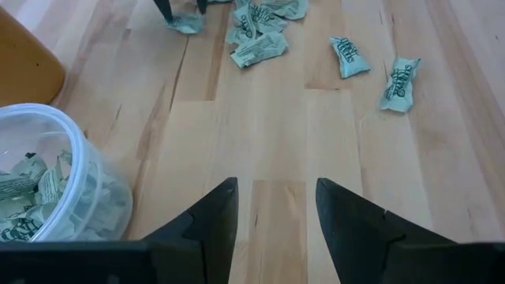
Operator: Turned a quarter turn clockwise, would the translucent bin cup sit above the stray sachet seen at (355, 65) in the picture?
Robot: Yes
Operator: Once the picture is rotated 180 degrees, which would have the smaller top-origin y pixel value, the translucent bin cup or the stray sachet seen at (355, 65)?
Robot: The translucent bin cup
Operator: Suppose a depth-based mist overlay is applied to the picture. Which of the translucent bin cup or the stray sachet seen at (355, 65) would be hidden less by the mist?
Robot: The translucent bin cup
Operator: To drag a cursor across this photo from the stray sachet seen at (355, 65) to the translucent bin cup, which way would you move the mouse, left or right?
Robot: Left
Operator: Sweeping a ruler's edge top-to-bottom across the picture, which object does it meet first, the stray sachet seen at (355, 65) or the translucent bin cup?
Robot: The stray sachet
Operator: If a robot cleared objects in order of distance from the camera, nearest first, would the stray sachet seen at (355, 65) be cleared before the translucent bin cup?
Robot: No
